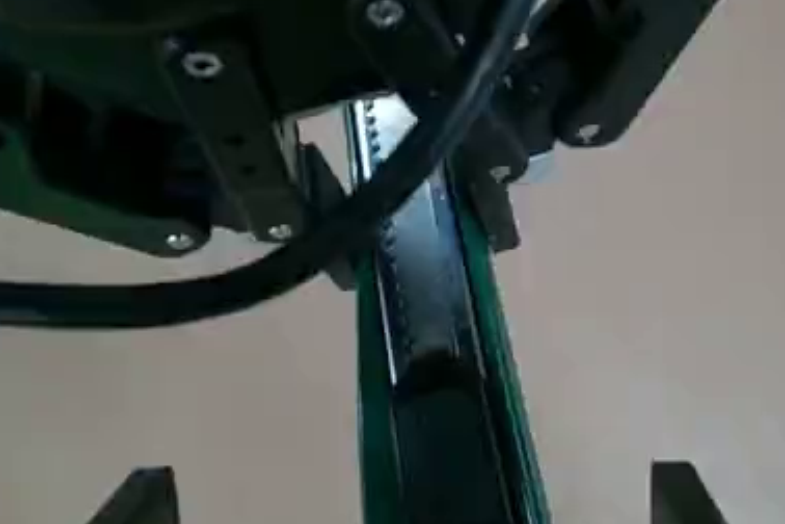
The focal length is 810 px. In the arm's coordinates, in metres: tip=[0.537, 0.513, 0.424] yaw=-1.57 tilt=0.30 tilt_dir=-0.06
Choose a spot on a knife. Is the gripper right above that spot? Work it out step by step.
Knife: at (445, 475)
Spot straight below the gripper: (421, 468)
Offset right in the image ≈ 0.004 m
Offset up in the image ≈ 0.001 m
Image right, in the arm's axes = (cos(yaw), sin(yaw)) = (cos(-1.57), sin(-1.57)) = (0.001, -1.000)
Image up, in the arm's axes = (-sin(yaw), cos(yaw)) = (1.000, 0.001)
Move = offset right × image right + offset up × image up = 0.004 × (0.001, -1.000) + 0.001 × (1.000, 0.001) = (0.001, -0.004) m
New position = tip + move = (0.537, 0.513) + (0.001, -0.004) = (0.538, 0.509) m
Distance to move = √(0.001² + (-0.004)²) = 0.004 m
Lined up (within 0.02 m)? 0.004 < 0.02, so yes
